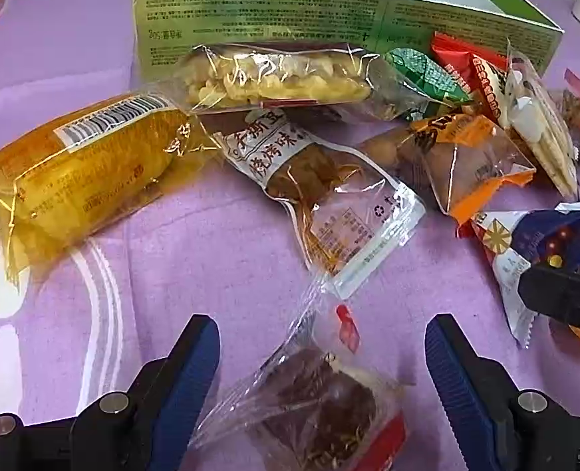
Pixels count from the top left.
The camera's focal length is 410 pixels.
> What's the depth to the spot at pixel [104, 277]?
Looks like 14.7 cm.
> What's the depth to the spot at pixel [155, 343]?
Looks like 13.5 cm.
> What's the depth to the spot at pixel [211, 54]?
Looks like 13.8 cm.
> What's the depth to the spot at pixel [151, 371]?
Looks like 9.0 cm.
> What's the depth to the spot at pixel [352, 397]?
Looks like 12.5 cm.
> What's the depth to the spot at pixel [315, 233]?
Looks like 16.3 cm.
